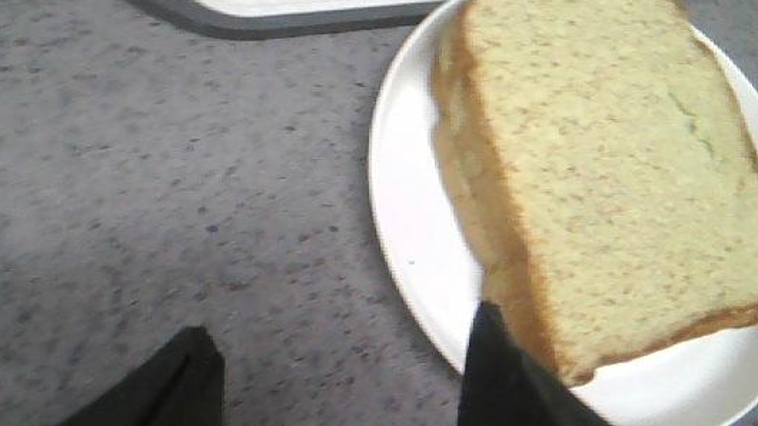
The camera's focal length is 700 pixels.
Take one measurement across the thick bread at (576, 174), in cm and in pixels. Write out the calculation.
Real span ≈ 11.6 cm
Opposite edges: (463, 228), (736, 100)
Span in the image = sqrt((736 - 463)^2 + (228 - 100)^2) = 302 px
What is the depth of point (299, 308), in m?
0.234
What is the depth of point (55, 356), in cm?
20.8
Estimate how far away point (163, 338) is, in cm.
21.8
